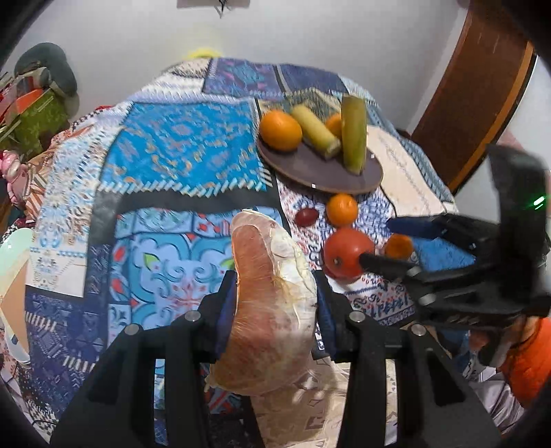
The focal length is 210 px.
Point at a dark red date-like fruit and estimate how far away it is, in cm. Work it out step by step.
Position in the image: (307, 216)
Endpoints: (294, 217), (318, 217)
Apparent size = 318 - 294 = 24 px
Physical size: about 2.6 cm
Depth = focal length * physical size / apparent size = 210 * 2.6 / 24 = 22.8 cm
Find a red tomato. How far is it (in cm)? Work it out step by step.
Position in the image: (343, 247)
Endpoints: (333, 277), (358, 230)
Apparent size = sqrt((358 - 333)^2 + (277 - 230)^2) = 53 px
Physical size: about 4.9 cm
Depth = focal length * physical size / apparent size = 210 * 4.9 / 53 = 19.4 cm
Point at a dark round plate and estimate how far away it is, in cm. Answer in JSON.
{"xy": [301, 165], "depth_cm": 28.5}
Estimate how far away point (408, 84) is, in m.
1.380
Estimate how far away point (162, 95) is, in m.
0.342
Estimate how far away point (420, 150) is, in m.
0.436
